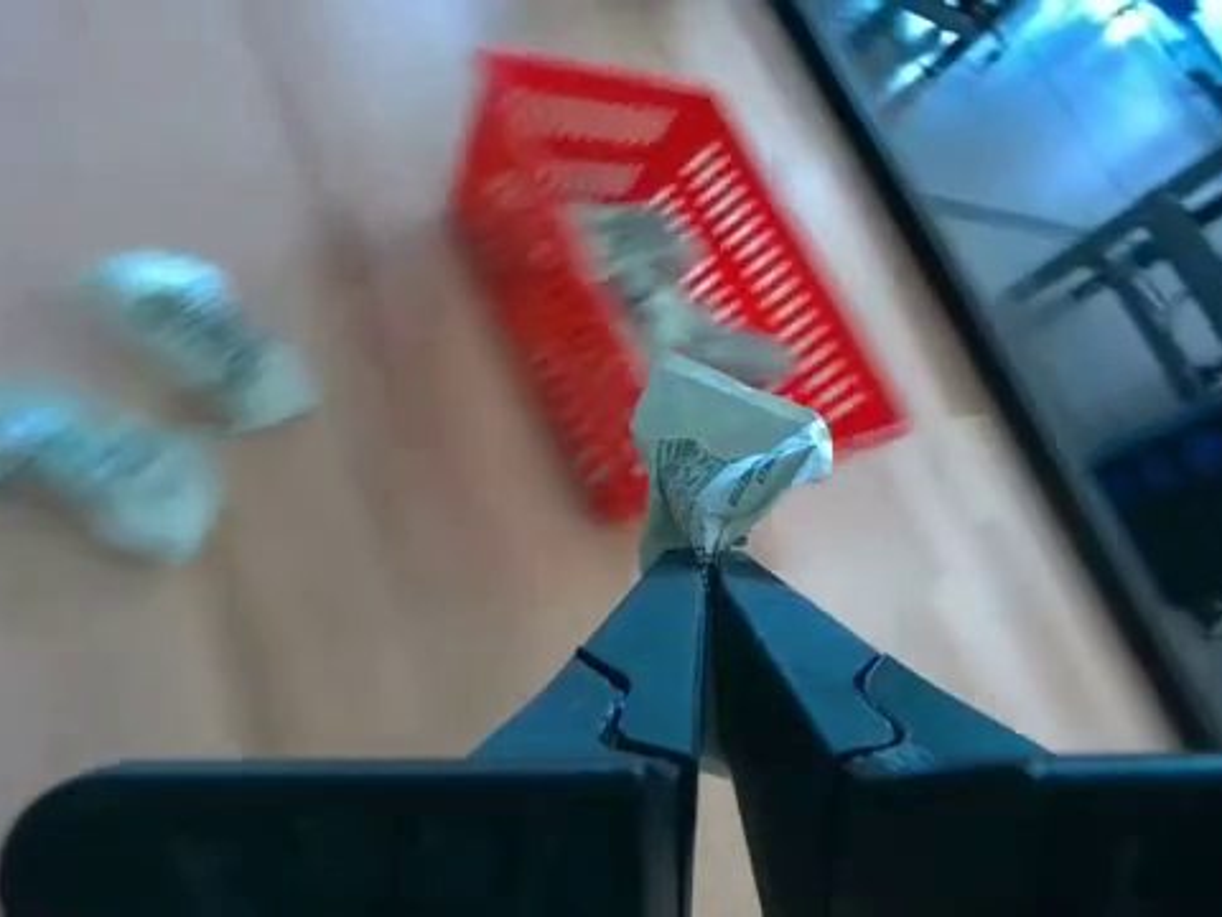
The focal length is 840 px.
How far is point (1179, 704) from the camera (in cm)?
40.5
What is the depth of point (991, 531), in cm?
39.8
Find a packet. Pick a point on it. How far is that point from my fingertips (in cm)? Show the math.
Where the fingertips would meet: at (725, 596), depth ≈ 10.9 cm
Packet: at (724, 459), depth ≈ 11.0 cm
Forward = object depth − fingertip depth = 11.0 − 10.9 = 0.1 cm
Right of the fingertips ≈ 0.0 cm
Down from the fingertips ≈ -1.8 cm
Distance = √(forward² + right² + down²) = √(0.1² + 0.0² + (-1.8)²) = 1.8 cm
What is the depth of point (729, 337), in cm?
28.6
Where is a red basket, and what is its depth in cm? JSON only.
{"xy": [675, 243], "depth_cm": 29.7}
